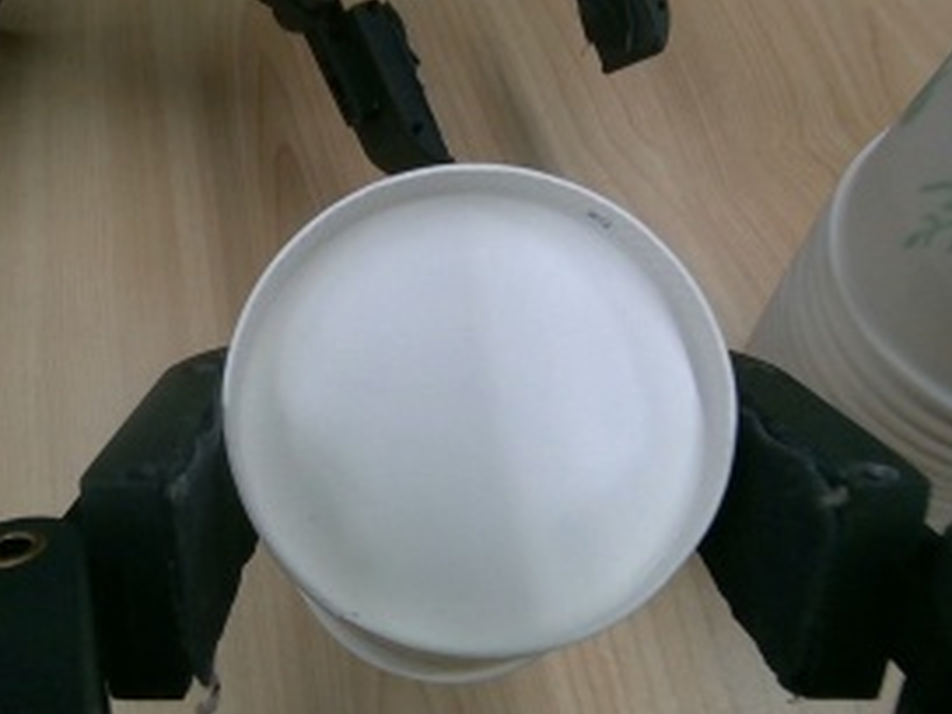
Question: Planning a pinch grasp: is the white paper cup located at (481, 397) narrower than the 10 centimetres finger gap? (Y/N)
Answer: Y.

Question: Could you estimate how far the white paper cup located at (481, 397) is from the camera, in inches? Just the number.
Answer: 3.1

